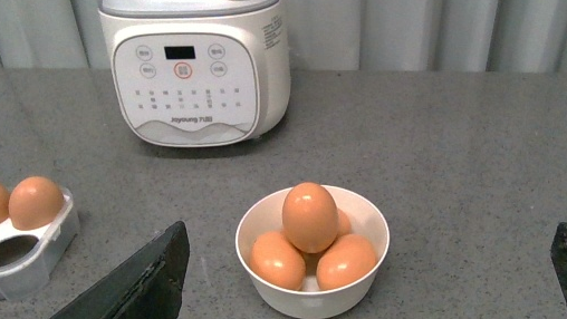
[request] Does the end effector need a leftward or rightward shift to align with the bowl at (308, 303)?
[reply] left
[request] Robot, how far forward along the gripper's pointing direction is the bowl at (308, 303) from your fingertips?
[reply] around 132 mm
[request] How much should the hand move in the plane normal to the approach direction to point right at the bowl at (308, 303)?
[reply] 20 mm left, then 187 mm down
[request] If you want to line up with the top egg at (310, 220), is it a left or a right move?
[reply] left
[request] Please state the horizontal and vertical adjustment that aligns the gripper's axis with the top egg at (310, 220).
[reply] 19 mm left, then 146 mm down
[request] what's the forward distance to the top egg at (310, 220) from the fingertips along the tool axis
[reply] around 173 mm
